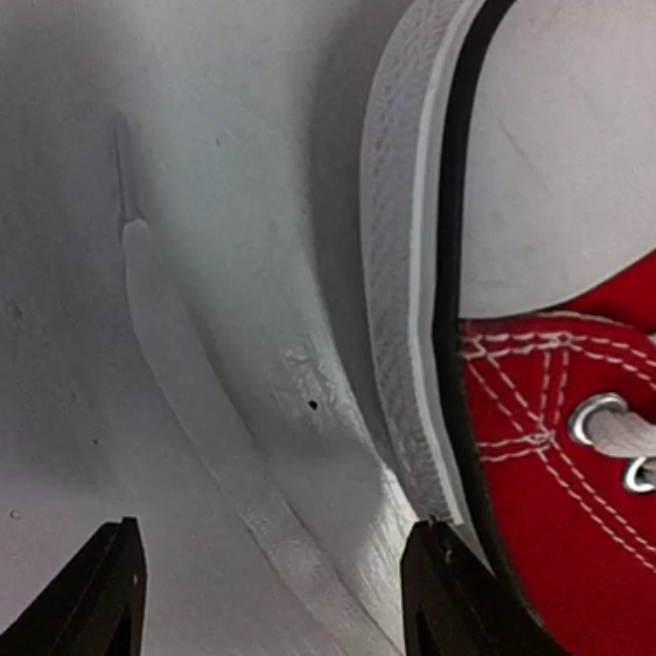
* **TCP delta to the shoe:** right by 5 centimeters, up by 4 centimeters, back by 0 centimeters
